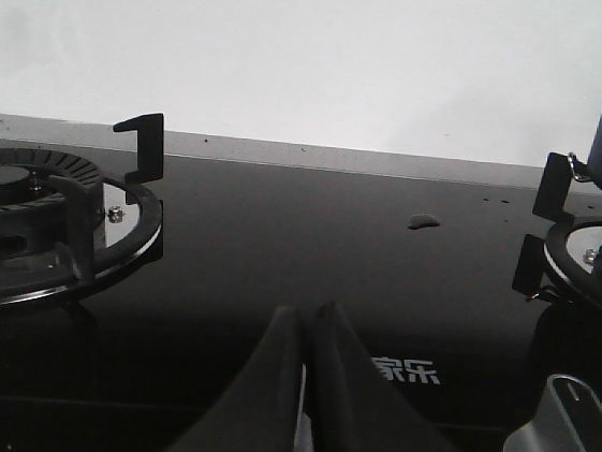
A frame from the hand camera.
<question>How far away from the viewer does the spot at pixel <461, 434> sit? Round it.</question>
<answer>About 22 centimeters.</answer>
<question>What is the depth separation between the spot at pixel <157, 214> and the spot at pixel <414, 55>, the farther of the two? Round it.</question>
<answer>About 18 centimeters.</answer>
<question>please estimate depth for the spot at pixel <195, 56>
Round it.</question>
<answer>About 53 centimeters.</answer>
